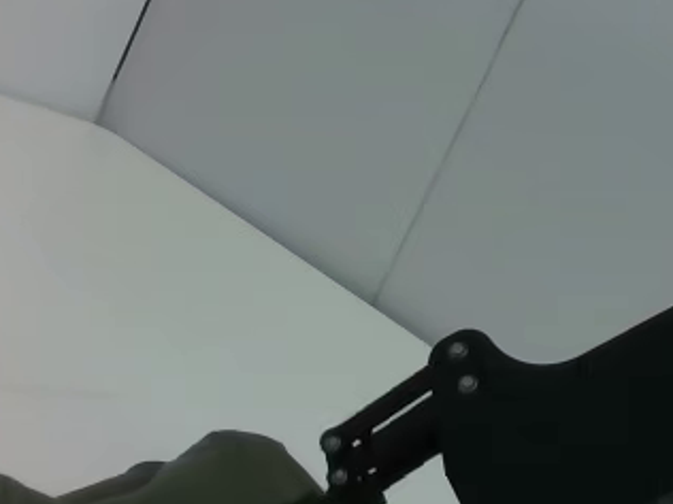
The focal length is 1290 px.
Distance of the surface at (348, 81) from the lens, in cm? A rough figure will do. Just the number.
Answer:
112
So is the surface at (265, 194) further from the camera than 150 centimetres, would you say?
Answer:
No
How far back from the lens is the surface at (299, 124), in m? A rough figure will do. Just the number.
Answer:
1.14
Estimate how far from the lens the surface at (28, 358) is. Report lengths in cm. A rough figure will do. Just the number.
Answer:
60
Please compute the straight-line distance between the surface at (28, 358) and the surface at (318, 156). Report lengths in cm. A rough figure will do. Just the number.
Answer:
56
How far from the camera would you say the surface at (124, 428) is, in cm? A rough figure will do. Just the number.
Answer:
57
